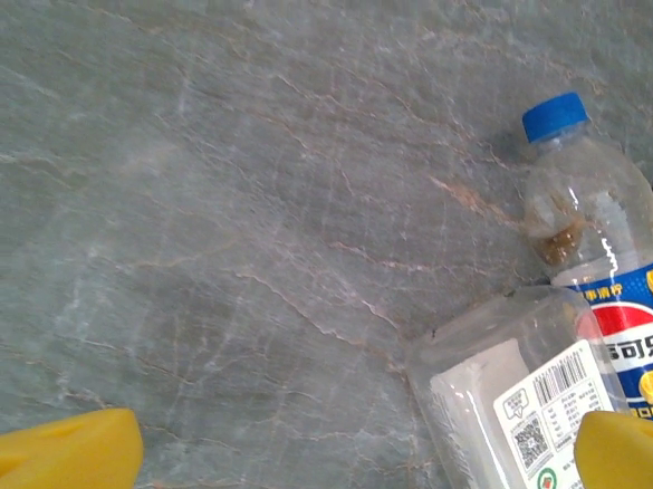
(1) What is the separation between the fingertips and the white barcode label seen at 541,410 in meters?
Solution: 0.134 m.
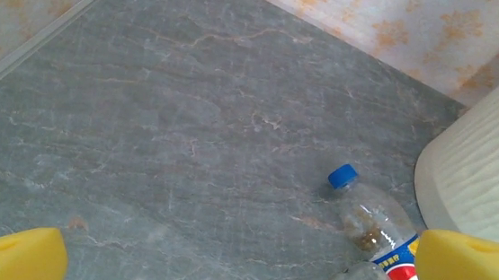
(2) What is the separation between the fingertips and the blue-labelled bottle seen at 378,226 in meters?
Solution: 0.312 m.
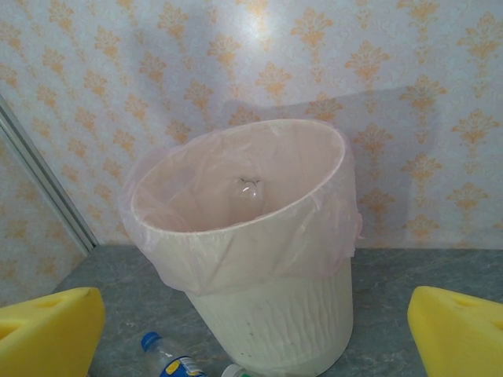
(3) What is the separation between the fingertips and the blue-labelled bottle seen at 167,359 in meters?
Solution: 0.440 m.
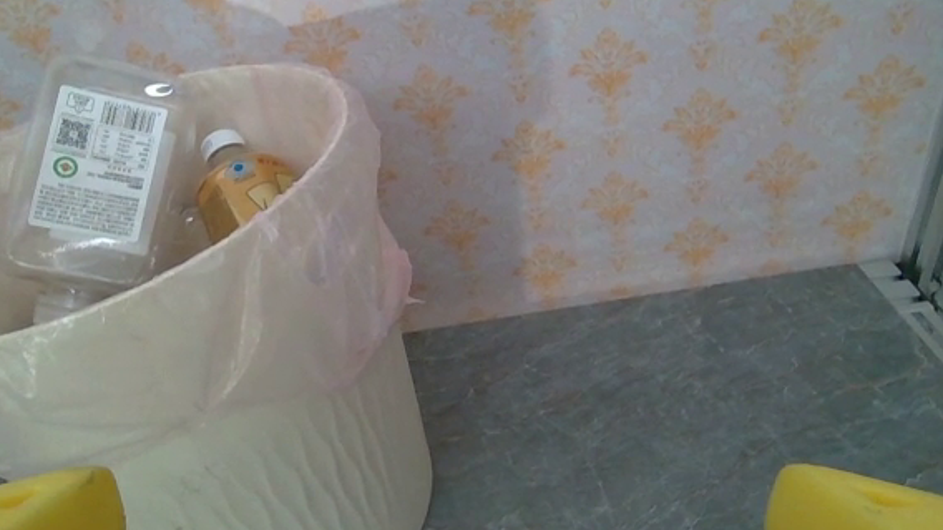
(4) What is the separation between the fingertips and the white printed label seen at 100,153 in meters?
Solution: 0.366 m.
